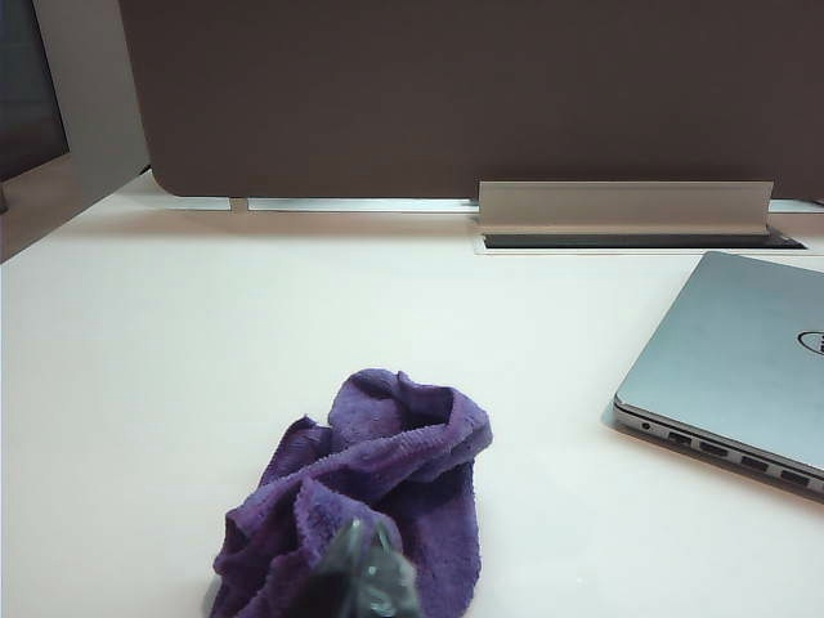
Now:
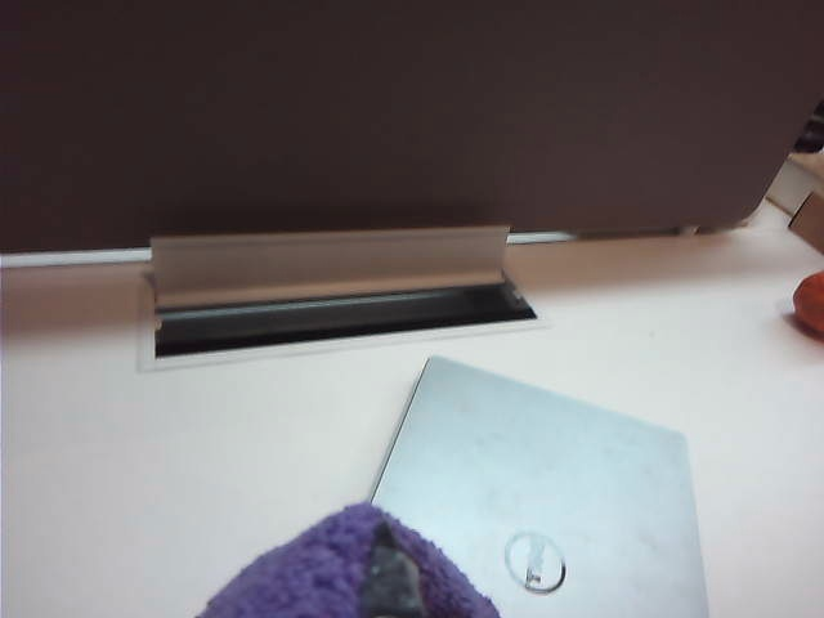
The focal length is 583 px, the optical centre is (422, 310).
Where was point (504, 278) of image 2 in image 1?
[768, 231]
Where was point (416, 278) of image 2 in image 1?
[682, 226]
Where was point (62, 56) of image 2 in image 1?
[446, 47]
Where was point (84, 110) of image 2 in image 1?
[452, 86]
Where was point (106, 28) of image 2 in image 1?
[475, 27]
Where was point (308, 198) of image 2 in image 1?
[592, 157]
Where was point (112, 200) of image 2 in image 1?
[456, 156]
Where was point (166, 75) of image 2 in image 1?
[507, 58]
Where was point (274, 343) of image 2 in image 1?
[569, 249]
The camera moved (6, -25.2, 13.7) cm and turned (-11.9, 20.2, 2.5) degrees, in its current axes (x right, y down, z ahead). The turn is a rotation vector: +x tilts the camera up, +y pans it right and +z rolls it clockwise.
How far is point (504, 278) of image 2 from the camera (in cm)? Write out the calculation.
Same point in image 1: (768, 231)
Lens distortion: small
With the camera's turn undone = (768, 231) rotated by (11.9, -20.2, -2.5) degrees = (534, 110)
Shift in y = 110 - 278 = -168 px
Pixels from centre = 110 - 310 = -200 px
Depth = (focal length * move down - pixels from centre * move ahead) / shift = (583 * (-25.2) - (-200) * 13.7) / (-168) = (-14691.6 - (-2740)) / (-168) = -11951.6 / (-168) = 71.1 cm
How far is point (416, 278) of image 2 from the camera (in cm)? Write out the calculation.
Same point in image 1: (682, 226)
Lens distortion: small
With the camera's turn undone = (682, 226) rotated by (11.9, -20.2, -2.5) degrees = (461, 102)
Shift in y = 102 - 278 = -176 px
Pixels from centre = 102 - 310 = -208 px
Depth = (focal length * move down - pixels from centre * move ahead) / shift = (583 * (-25.2) - (-208) * 13.7) / (-176) = (-14691.6 - (-2849.6)) / (-176) = -11842 / (-176) = 67.3 cm
